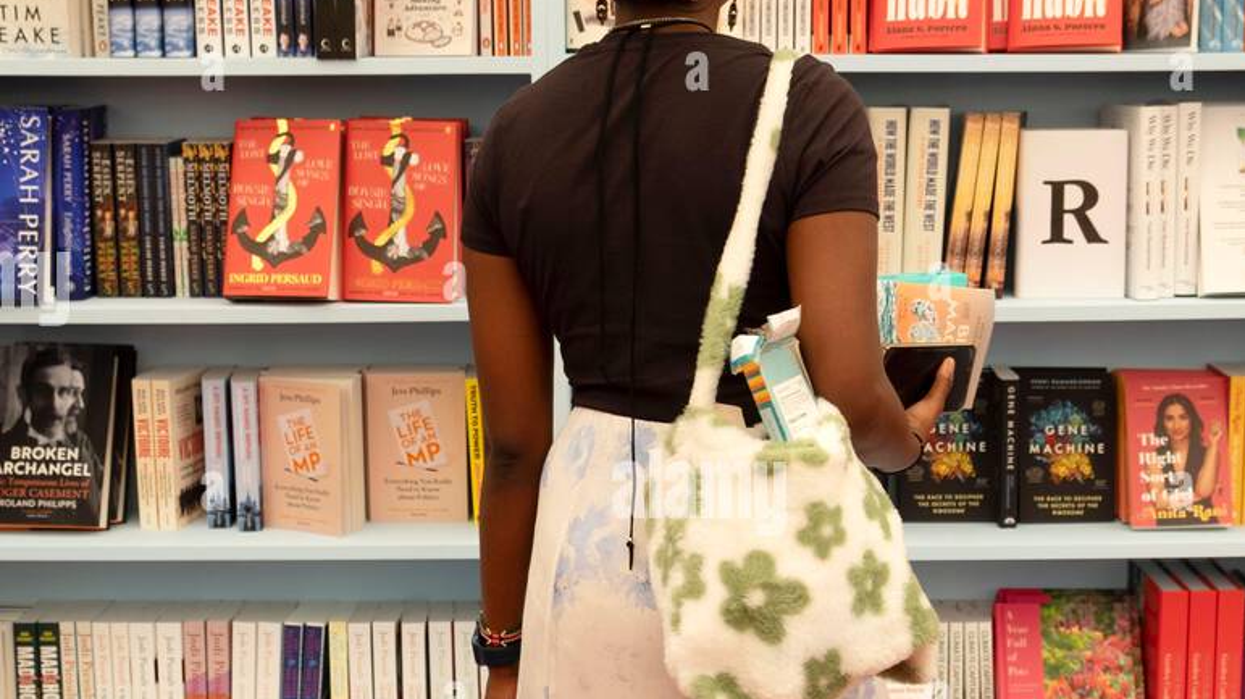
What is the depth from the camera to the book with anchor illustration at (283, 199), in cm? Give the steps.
Edges: (285, 118), (281, 302)
Actual span across the line of sight ≈ 25.5 cm
Span in the image = √((285 − 281)² + (302 − 118)²) = 184 px
Focal length ≈ 2210 px
Depth = focal length × actual span ÷ span in the image = 2210 × 25.5 ÷ 184 = 306.3 cm
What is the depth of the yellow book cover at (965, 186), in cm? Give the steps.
Edges: (970, 114), (958, 272)
Actual span across the line of sight ≈ 22.0 cm
Span in the image = √((970 − 958)² + (272 − 114)²) = 158 px
Depth = focal length × actual span ÷ span in the image = 2210 × 22.0 ÷ 158 = 307.7 cm
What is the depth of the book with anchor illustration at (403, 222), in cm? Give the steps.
Edges: (404, 117), (402, 304)
Actual span across the line of sight ≈ 26.0 cm
Span in the image = √((404 − 402)² + (304 − 117)²) = 187 px
Depth = focal length × actual span ÷ span in the image = 2210 × 26.0 ÷ 187 = 307.3 cm
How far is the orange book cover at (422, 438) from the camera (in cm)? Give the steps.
Edges: (413, 370), (416, 525)
Actual span across the line of sight ≈ 22.4 cm
Span in the image = √((416 − 413)² + (525 − 370)²) = 155 px
Depth = focal length × actual span ÷ span in the image = 2210 × 22.4 ÷ 155 = 319.4 cm
